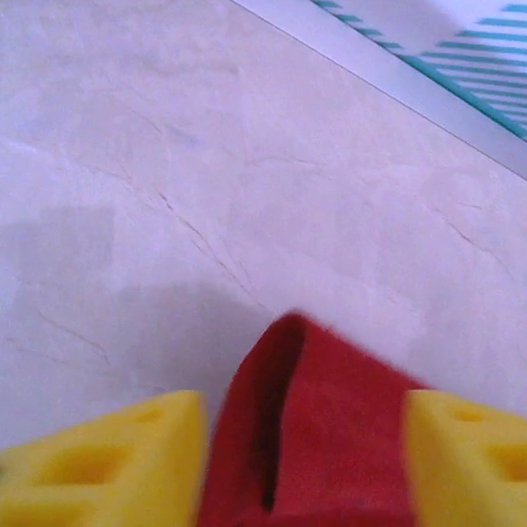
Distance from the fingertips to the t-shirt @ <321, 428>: 9 cm.
